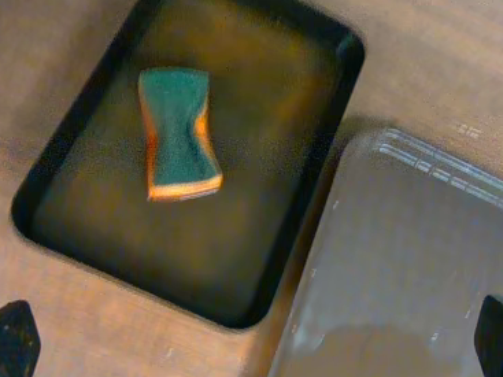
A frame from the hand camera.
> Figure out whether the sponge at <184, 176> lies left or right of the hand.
left
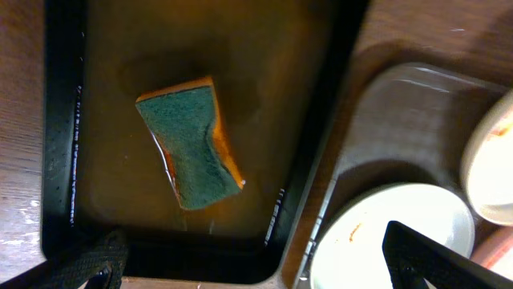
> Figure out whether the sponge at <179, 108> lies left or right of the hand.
left
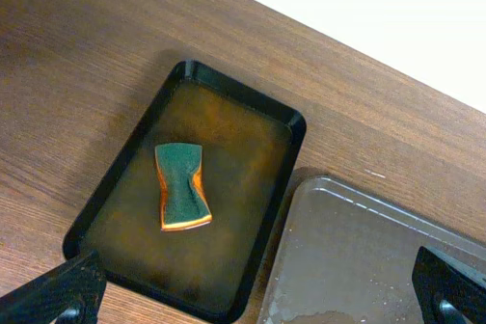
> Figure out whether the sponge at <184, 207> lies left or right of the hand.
left
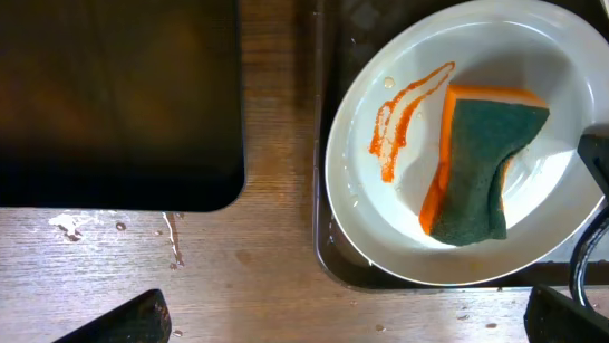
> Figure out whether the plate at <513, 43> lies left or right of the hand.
right
